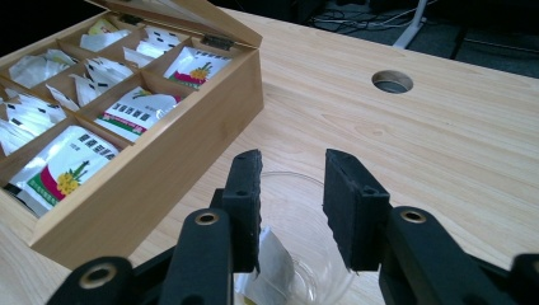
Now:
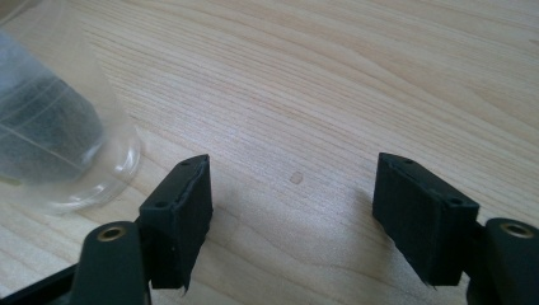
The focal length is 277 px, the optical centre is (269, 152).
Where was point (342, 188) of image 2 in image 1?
out of view
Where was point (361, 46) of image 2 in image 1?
[439, 205]
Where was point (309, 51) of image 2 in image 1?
hidden
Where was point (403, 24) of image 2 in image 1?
[466, 186]
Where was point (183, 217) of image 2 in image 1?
on the gripper
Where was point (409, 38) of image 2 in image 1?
[472, 199]
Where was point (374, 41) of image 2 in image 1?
[447, 201]
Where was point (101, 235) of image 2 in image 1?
on the gripper
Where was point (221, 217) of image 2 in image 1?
out of view
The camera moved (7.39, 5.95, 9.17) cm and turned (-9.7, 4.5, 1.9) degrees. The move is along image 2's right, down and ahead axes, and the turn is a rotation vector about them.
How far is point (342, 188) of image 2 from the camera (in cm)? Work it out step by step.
Same point in image 1: out of view, so can't triangulate
Depth by eye ~ 11.2 cm
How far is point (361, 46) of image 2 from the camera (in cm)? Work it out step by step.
Same point in image 1: (439, 205)
Lens distortion: small
Corrected for the turn = (439, 205) rotated by (9.7, -4.5, -1.9) degrees = (409, 151)
Disparity in y = 151 - 46 = 105 px
Pixels from centre = 151 - 152 = -1 px
Depth = (focal length * move down - pixels from centre * move ahead) / disparity = (277 * 5.95 - (-1) * 9.17) / 105 = (1648.15 - (-9.17)) / 105 = 1657.32 / 105 = 15.8 cm
